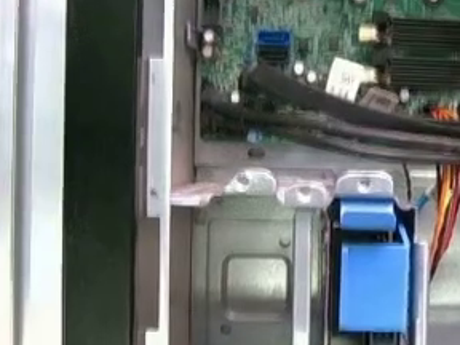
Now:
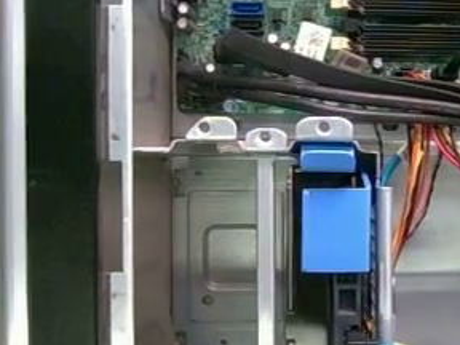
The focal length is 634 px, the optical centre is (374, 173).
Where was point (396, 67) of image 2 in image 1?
[423, 101]
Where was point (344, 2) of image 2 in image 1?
[372, 34]
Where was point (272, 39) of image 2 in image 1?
[298, 69]
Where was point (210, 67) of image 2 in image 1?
[234, 97]
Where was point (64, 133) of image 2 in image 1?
[103, 190]
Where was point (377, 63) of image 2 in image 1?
[404, 96]
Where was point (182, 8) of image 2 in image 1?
[208, 36]
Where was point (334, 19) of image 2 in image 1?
[360, 50]
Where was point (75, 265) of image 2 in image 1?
[112, 325]
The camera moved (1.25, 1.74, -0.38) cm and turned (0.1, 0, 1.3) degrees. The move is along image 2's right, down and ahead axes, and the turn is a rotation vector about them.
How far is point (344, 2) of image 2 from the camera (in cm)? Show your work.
Match in image 1: (372, 34)
Lens distortion: small
Without the rotation = (372, 34) rotated by (-0.1, 0, -1.3) degrees = (369, 35)
Shift in y = 35 - 2 = 33 px
Pixels from centre = 35 - 173 = -138 px
Depth = (focal length * move down - pixels from centre * move ahead) / shift = (634 * 1.74 - (-138) * (-0.38)) / 33 = (1103.16 - 52.44) / 33 = 1050.72 / 33 = 31.8 cm
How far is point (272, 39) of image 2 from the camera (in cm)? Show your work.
Match in image 1: (298, 69)
Lens distortion: small
Without the rotation = (298, 69) rotated by (-0.1, 0, -1.3) degrees = (296, 72)
Shift in y = 72 - 39 = 33 px
Pixels from centre = 72 - 173 = -101 px
Depth = (focal length * move down - pixels from centre * move ahead) / shift = (634 * 1.74 - (-101) * (-0.38)) / 33 = (1103.16 - 38.38) / 33 = 1064.78 / 33 = 32.3 cm
